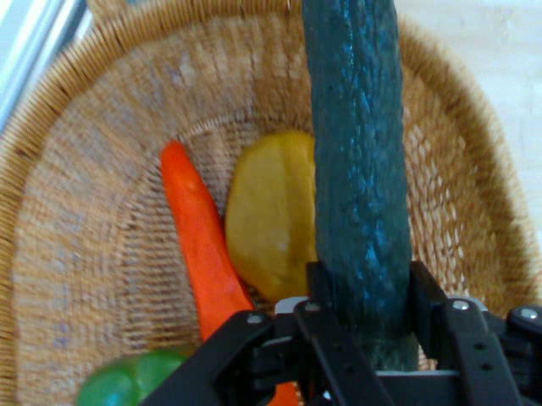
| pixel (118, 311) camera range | 308 millimeters |
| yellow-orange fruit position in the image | (267, 211) |
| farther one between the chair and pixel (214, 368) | No chair visible |
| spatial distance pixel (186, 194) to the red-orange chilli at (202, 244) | 32 millimeters |
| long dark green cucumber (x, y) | (360, 170) |
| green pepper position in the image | (128, 380) |
